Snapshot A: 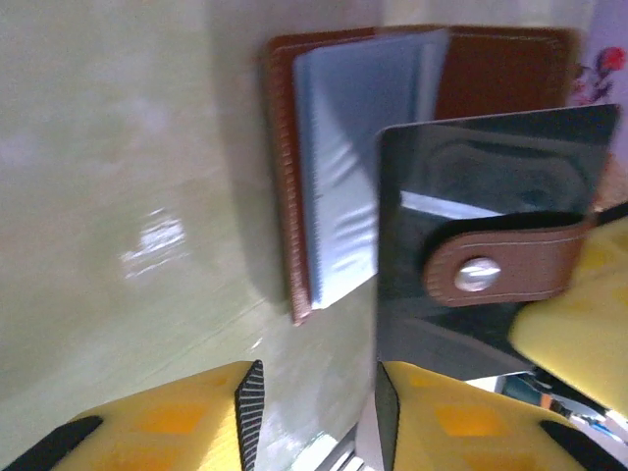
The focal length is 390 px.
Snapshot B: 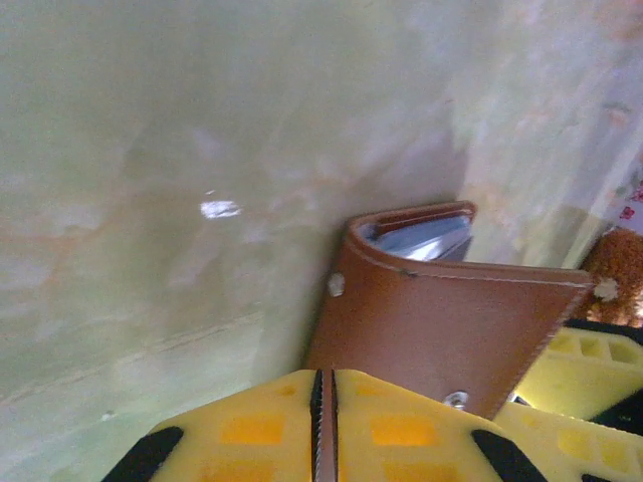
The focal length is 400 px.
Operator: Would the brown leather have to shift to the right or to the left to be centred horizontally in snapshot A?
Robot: left
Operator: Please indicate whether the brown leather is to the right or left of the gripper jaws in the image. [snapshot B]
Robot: right
